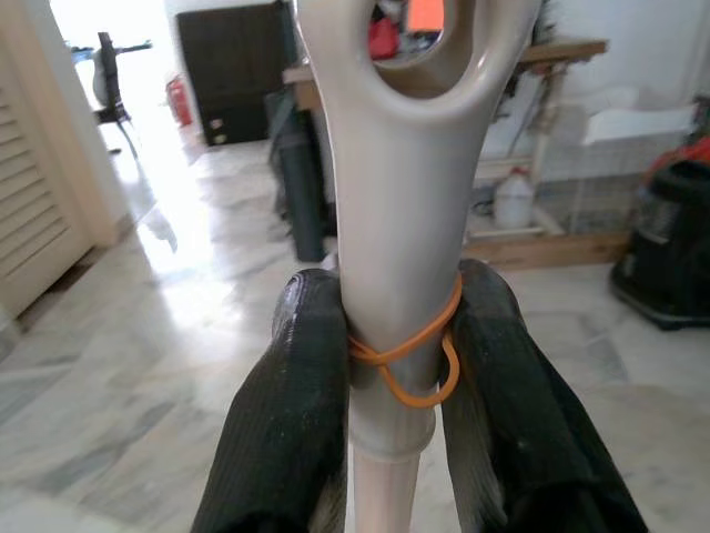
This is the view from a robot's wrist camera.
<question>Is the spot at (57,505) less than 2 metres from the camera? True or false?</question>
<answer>True</answer>
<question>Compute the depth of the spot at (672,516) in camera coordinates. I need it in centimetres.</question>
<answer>Somewhere near 82.6 centimetres.</answer>
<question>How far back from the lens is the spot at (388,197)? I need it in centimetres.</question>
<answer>Depth: 6.5 centimetres.</answer>
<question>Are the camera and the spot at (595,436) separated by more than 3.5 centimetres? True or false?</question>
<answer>True</answer>
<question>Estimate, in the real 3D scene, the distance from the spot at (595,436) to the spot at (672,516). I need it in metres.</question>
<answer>roughly 1.028 metres</answer>
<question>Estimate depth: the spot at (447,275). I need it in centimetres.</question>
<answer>About 7.4 centimetres.</answer>
